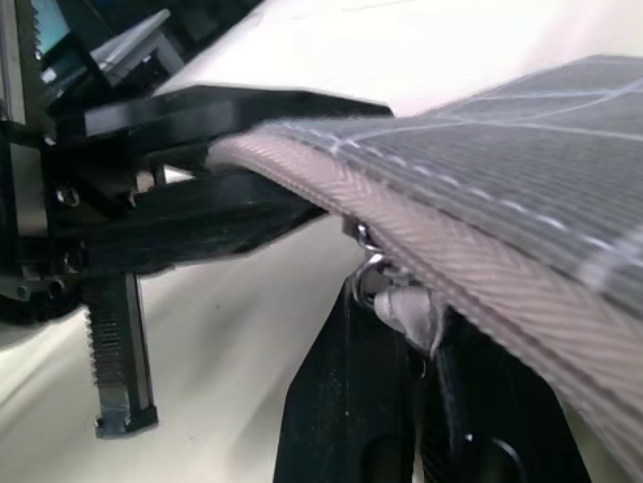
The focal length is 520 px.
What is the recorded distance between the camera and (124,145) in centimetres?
12.6

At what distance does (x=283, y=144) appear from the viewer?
0.265 ft

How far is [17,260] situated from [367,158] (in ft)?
0.282

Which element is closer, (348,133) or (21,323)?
(348,133)

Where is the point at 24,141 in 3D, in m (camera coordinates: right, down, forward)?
(-0.067, -0.023, 0.119)

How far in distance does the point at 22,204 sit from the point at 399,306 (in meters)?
0.090

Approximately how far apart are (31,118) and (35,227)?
0.026 meters

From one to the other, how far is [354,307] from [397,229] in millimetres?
15

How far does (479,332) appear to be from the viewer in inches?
2.59

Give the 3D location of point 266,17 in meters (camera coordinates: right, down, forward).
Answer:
(-0.061, -0.252, 0.581)

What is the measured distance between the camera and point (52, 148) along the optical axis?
0.127 meters

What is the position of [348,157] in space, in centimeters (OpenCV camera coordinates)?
(0.4, -1.2, 7.2)

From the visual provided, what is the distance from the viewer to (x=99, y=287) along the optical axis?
13.1 centimetres

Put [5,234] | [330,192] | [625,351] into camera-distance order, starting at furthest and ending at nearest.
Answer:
[5,234], [330,192], [625,351]

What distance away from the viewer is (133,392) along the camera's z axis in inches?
5.34

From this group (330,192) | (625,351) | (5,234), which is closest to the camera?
(625,351)

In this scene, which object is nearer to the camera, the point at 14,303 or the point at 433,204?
the point at 433,204

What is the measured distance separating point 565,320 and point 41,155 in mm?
119

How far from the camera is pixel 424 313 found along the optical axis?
7.0 centimetres

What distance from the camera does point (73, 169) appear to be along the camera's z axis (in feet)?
0.424

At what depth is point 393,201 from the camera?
0.065 meters

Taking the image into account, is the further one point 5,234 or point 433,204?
point 5,234
